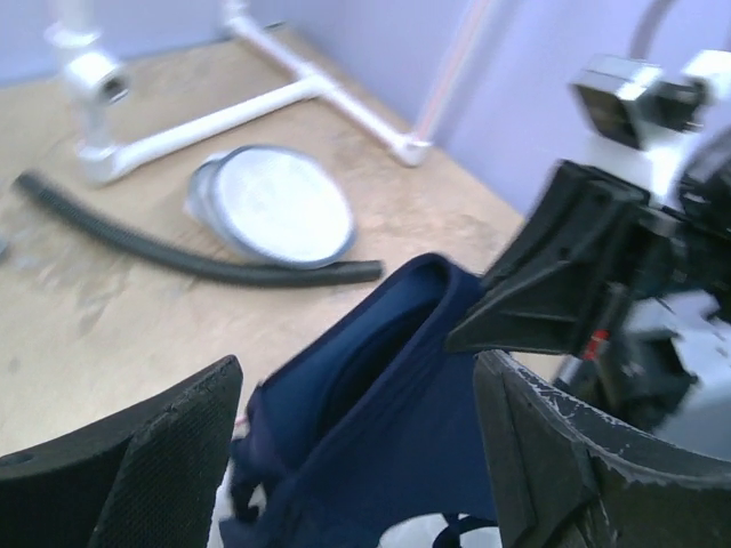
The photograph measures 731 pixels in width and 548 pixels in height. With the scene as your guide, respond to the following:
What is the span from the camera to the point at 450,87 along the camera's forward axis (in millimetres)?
636

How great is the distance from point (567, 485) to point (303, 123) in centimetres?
70.3

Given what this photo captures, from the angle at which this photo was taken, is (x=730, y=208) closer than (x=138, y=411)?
No

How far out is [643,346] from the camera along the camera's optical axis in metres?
0.449

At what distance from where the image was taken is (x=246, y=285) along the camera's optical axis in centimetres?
52.6

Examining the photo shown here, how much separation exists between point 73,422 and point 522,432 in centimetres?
40.7

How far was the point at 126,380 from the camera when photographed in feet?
1.423

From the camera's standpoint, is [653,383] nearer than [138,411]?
No

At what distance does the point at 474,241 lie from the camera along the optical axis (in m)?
0.689

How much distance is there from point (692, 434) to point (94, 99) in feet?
2.541

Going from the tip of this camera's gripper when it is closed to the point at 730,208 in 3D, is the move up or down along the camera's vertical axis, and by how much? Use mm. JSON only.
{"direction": "up", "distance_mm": 64}

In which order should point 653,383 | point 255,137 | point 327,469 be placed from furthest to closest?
point 255,137 > point 653,383 > point 327,469

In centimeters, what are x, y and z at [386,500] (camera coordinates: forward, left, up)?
(27.2, -1.2, -12.7)

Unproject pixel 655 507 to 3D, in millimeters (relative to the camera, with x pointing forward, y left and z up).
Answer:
(55, -34, -27)

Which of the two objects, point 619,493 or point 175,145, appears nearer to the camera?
point 619,493

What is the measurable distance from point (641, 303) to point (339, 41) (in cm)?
76.4

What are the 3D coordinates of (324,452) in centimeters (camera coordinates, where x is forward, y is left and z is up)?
(23.8, 1.9, -8.7)

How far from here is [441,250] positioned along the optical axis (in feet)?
2.149

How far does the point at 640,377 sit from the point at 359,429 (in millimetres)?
317

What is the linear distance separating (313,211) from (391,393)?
354mm

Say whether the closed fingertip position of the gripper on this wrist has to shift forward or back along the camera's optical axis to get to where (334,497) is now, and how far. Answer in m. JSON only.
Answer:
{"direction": "forward", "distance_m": 0.107}

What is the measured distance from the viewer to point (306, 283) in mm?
541

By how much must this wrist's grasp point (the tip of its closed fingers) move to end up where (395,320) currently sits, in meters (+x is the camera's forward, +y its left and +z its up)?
(0.104, -0.016, 0.003)

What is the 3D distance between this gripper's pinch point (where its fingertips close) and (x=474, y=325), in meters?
0.127

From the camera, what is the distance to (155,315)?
18.85 inches

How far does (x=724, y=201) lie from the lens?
0.882 ft

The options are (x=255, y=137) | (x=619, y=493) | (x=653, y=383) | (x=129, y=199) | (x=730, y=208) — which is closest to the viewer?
(x=619, y=493)
